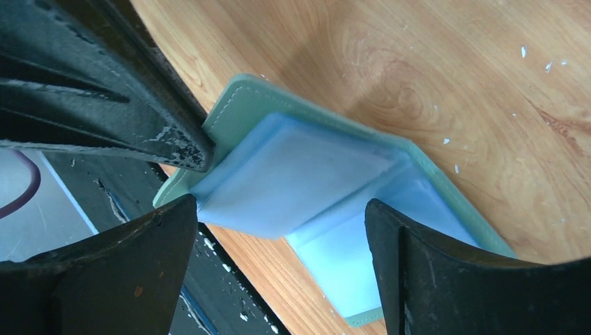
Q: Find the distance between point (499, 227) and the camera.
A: 13.9 cm.
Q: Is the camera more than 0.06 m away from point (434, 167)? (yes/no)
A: Yes.
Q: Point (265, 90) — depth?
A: 9.1 cm.
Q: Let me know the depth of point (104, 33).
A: 7.9 cm.
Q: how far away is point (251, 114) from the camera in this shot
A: 9.8 cm.
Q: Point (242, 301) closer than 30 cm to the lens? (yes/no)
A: Yes.
